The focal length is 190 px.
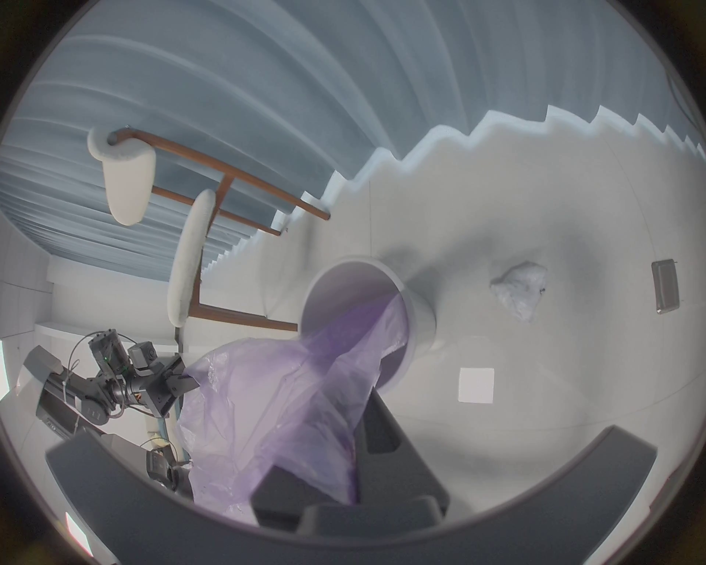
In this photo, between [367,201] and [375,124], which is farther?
[367,201]

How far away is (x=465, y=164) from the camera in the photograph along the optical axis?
0.422m

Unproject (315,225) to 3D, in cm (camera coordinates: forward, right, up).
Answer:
(75.3, -15.1, 23.5)

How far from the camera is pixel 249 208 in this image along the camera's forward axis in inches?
31.25

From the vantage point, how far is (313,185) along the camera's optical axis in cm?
67.0

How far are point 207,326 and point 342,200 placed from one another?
1.631m

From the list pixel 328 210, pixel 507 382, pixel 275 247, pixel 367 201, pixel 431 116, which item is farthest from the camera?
pixel 275 247

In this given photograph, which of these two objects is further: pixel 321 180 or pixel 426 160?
pixel 321 180

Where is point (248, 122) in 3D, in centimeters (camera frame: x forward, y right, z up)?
(40.1, -29.7, 45.8)

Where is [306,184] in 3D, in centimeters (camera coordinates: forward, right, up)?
(65.3, -17.0, 36.5)

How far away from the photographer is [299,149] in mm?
543

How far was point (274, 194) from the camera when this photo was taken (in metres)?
0.524

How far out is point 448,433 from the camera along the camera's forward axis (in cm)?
34.7

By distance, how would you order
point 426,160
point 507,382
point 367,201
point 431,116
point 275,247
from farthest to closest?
point 275,247 → point 367,201 → point 426,160 → point 431,116 → point 507,382

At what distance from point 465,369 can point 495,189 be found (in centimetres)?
43.4

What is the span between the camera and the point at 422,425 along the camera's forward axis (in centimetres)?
38.8

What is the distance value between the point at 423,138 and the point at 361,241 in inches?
15.26

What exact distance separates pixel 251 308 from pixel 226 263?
64.3 cm

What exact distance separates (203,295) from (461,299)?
2.150 meters

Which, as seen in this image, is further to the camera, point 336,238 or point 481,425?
point 336,238

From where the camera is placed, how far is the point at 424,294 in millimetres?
458

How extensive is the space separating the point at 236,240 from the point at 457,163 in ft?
4.253

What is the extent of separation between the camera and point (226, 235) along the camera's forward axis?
41.36 inches
